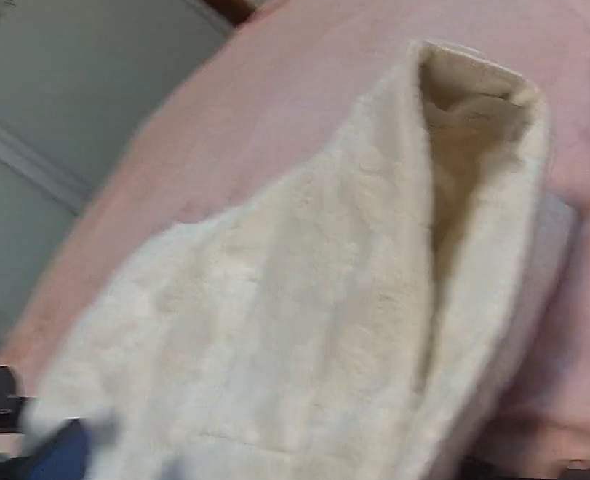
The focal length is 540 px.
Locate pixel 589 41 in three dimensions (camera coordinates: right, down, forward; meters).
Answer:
(0.107, -0.074, 0.169)

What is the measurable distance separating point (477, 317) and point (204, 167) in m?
0.401

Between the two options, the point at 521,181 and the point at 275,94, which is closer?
the point at 521,181

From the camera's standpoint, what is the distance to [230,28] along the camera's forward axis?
1.673 m

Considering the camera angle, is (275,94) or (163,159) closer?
(275,94)

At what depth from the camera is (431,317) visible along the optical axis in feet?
0.337

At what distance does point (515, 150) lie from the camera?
0.347 ft

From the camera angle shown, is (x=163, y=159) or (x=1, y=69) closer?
(x=163, y=159)

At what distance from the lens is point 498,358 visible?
0.091 metres

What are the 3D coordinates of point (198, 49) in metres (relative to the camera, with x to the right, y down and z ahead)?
(-0.278, -0.582, 1.572)

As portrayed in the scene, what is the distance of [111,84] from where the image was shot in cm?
136.0

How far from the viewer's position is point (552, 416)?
10.4 centimetres

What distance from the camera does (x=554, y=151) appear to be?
15.3 centimetres

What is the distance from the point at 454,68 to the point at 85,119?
1.330 m

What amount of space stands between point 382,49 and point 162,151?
40.1cm

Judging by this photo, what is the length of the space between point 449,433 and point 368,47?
298mm

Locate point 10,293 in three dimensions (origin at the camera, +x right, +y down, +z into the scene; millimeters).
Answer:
(-614, 105, 1070)

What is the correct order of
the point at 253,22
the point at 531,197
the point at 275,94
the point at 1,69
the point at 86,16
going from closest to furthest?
the point at 531,197 < the point at 275,94 < the point at 253,22 < the point at 1,69 < the point at 86,16

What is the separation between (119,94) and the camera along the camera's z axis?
136.8 centimetres

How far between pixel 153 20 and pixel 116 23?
12.4 cm

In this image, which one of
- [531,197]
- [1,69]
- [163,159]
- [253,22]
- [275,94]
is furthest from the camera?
[1,69]

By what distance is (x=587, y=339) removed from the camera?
10.9 centimetres

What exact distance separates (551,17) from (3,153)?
121.0cm
